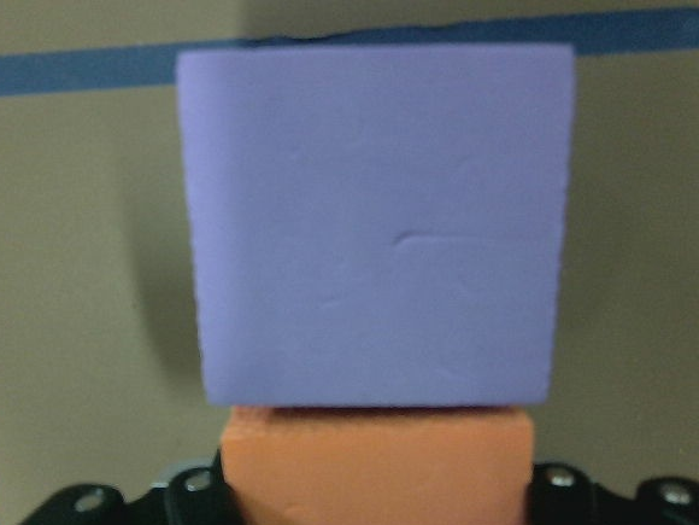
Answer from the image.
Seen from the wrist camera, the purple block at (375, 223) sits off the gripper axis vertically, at 6.2 cm up.
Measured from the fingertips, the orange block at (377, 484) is 5.7 cm away.
